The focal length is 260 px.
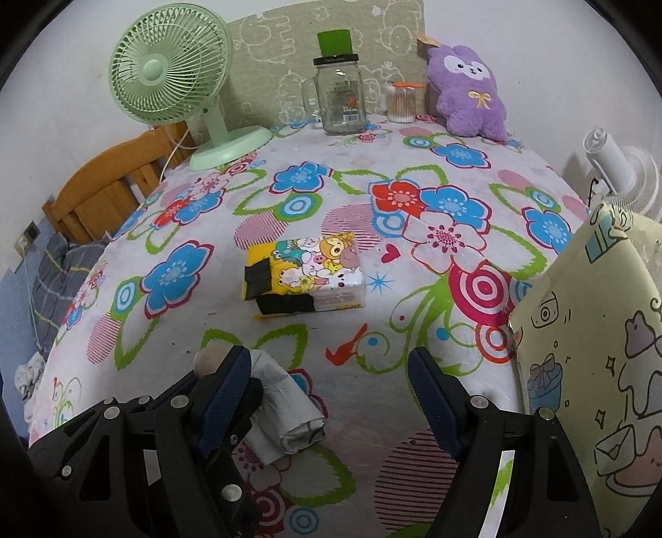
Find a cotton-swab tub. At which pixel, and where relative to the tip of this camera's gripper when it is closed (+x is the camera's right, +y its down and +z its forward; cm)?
[400, 104], offset (12.8, -35.9, 23.3)

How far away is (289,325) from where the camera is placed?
157 millimetres

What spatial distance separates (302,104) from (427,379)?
555 millimetres

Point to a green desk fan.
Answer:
[166,79]

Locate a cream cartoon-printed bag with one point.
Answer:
(592, 352)

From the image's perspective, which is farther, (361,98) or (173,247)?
(361,98)

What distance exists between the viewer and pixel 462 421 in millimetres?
63

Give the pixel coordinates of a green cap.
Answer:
(336, 43)

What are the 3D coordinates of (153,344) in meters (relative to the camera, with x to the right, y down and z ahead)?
(-0.137, 0.048, 0.161)

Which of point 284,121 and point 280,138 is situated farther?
point 284,121

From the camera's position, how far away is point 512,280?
0.488 feet

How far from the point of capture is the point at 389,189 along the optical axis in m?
0.238

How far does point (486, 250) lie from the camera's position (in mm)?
170

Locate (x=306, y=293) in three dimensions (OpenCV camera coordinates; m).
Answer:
(-0.013, 0.005, 0.143)

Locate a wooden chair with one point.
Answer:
[104, 186]

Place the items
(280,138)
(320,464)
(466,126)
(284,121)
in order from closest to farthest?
(320,464) < (466,126) < (280,138) < (284,121)

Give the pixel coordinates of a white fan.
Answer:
(617,170)

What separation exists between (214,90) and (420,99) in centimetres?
38.9

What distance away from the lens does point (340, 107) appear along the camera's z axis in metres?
0.327

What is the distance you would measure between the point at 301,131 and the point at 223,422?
0.480 m

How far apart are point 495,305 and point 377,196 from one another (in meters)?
0.147

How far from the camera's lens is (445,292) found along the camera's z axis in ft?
0.505

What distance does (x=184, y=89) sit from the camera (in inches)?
9.46
